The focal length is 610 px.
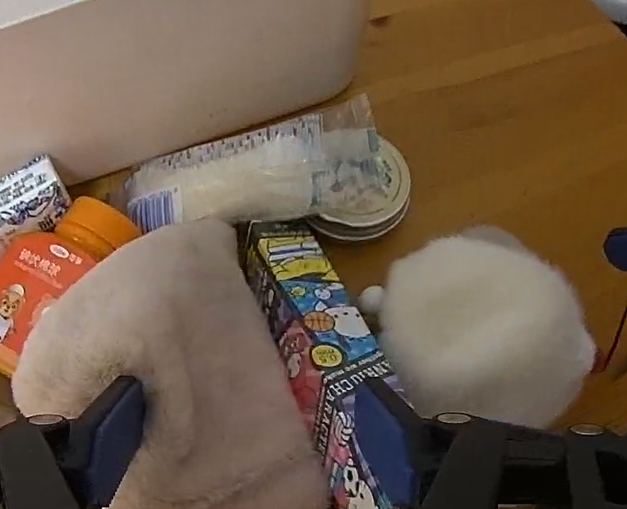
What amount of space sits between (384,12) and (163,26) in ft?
0.581

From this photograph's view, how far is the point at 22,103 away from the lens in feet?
0.675

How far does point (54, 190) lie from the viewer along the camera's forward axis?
228mm

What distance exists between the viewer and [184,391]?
0.157m

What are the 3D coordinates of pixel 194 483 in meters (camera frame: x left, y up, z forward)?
(0.031, -0.061, 0.153)

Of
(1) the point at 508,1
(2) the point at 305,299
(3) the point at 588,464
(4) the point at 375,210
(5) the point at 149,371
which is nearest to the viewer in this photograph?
(3) the point at 588,464

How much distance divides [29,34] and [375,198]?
153 millimetres

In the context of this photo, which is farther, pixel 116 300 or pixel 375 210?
pixel 375 210

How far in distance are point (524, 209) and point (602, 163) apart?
6.3 centimetres

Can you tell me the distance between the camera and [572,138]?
0.307 meters

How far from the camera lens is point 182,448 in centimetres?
15.2

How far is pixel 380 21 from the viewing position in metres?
0.338

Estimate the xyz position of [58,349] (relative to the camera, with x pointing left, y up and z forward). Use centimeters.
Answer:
(7.1, -2.7, 16.0)

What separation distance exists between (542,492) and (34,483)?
0.254ft

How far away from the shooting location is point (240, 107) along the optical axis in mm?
270

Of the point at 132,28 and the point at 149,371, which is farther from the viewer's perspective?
the point at 132,28

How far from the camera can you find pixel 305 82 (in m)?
0.275

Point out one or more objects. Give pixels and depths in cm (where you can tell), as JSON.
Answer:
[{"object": "long cartoon box", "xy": [328, 364]}, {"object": "beige bin", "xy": [89, 35], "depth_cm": 19.5}, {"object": "beige plush", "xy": [172, 364], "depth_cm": 15.8}, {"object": "white plush", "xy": [484, 331]}, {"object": "orange bottle", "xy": [40, 282], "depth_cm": 21.4}]
